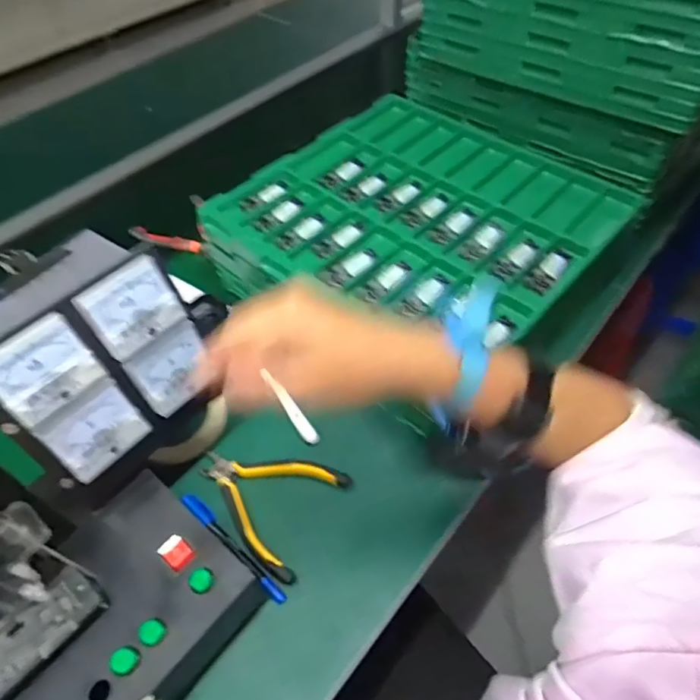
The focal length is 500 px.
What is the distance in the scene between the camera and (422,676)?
507 millimetres

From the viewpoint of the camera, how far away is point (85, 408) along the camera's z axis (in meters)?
0.38

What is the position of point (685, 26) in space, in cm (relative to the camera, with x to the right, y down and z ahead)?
(35.9, -34.6, 53.9)

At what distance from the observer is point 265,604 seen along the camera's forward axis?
0.44 meters

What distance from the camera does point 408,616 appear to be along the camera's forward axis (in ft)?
1.70

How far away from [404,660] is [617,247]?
549 millimetres

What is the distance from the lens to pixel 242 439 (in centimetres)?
54.4

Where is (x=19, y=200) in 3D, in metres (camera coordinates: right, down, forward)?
(-0.787, -0.357, 1.200)

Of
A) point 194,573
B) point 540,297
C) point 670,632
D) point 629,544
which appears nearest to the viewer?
point 670,632

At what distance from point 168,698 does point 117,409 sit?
0.750ft

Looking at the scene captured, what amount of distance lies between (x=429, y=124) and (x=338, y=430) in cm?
48.6

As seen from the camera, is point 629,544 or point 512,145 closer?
point 629,544

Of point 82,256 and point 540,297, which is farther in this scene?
point 82,256

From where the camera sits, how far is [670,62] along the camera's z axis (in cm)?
56.7

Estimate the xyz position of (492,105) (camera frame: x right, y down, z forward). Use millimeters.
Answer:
(215, -370, 762)

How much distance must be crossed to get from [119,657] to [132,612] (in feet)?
0.10

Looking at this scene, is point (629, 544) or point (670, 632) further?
point (629, 544)

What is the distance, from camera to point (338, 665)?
0.42m

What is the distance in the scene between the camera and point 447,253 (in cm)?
56.6

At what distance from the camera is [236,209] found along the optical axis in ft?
2.03

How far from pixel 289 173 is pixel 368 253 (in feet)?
0.60

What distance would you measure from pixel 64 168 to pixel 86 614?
47.34 inches

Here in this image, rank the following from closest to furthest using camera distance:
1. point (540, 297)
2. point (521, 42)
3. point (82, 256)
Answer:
point (540, 297)
point (521, 42)
point (82, 256)
